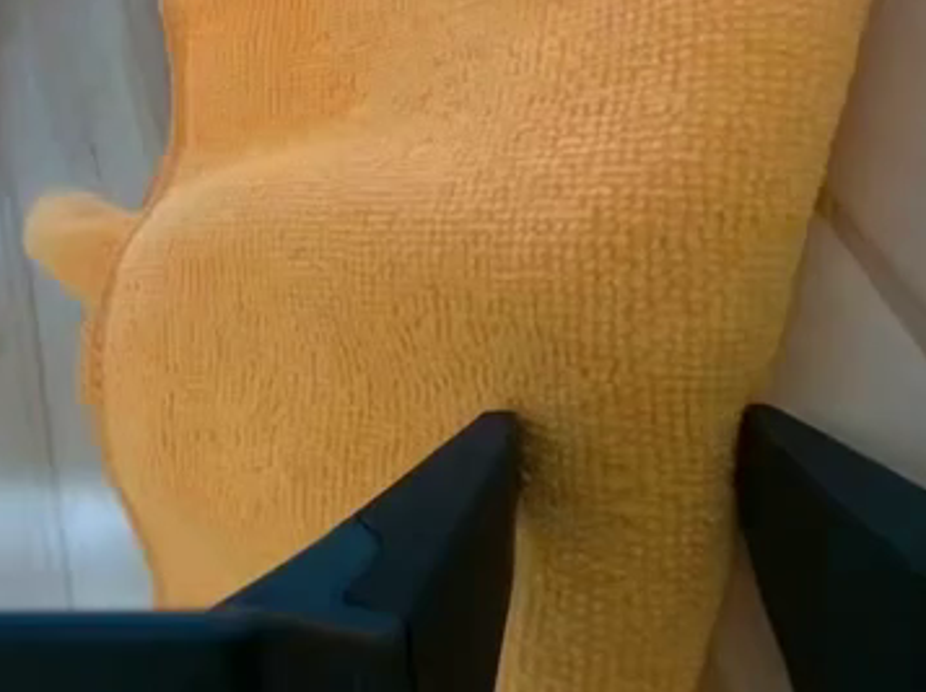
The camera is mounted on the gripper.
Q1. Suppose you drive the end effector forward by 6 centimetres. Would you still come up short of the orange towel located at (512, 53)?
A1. no

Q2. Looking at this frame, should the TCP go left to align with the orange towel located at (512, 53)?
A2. yes

